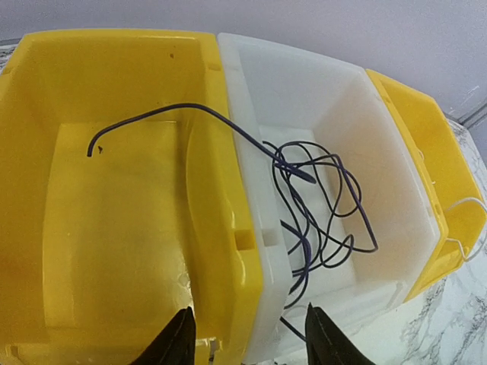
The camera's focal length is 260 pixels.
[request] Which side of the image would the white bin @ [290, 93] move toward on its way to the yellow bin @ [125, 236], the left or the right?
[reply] Left
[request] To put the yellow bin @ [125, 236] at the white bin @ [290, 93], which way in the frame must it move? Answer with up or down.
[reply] Up
